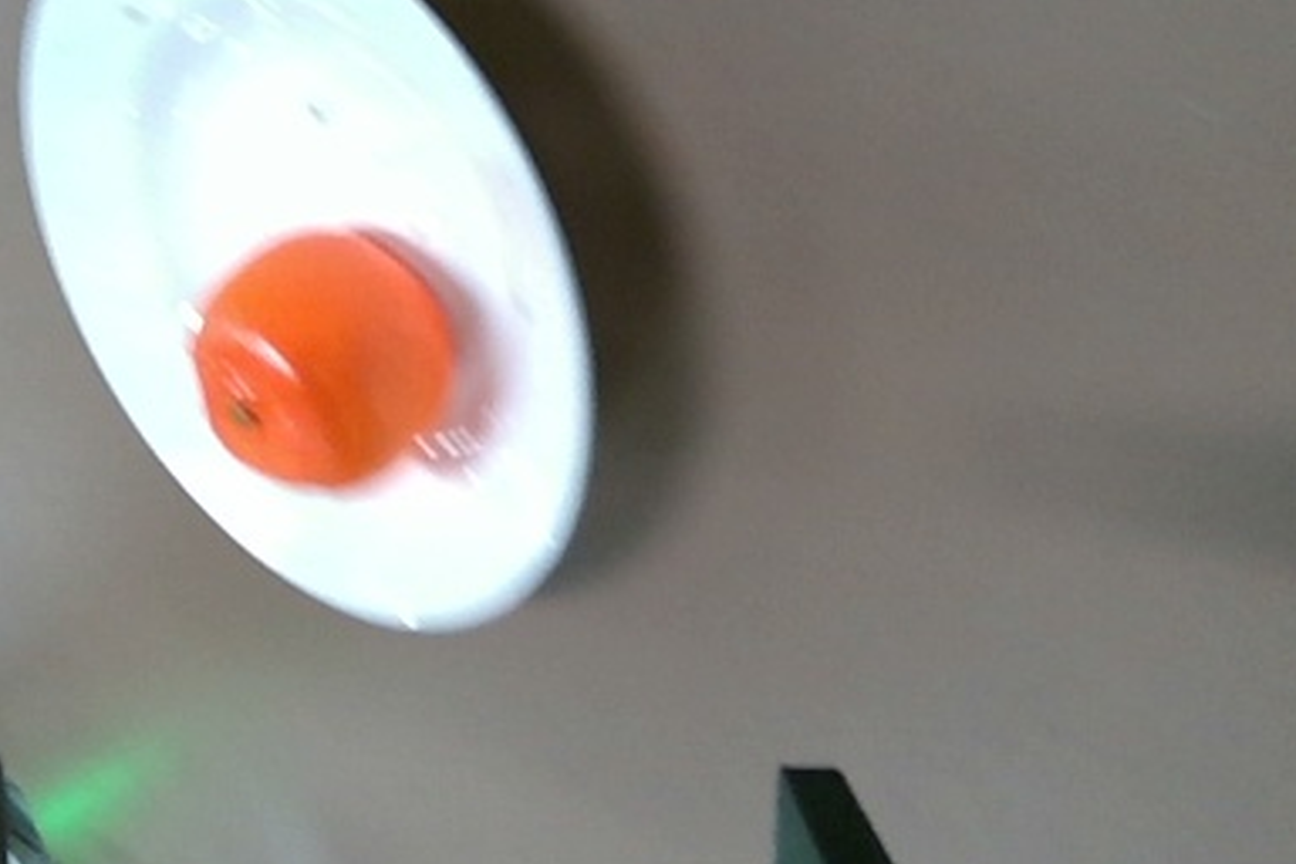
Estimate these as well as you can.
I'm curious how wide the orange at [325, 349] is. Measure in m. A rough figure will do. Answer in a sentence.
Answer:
A gripper closing on the orange at [325, 349] needs an opening of about 0.07 meters.
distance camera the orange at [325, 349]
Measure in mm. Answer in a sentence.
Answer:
The orange at [325, 349] has a depth from the camera of 339 millimeters.
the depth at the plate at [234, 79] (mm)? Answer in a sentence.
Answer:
Seen from the camera, the plate at [234, 79] lies at a depth of 378 millimeters.
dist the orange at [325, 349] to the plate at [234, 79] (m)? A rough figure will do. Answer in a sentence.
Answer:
From the orange at [325, 349] to the plate at [234, 79] it is 0.09 meters.
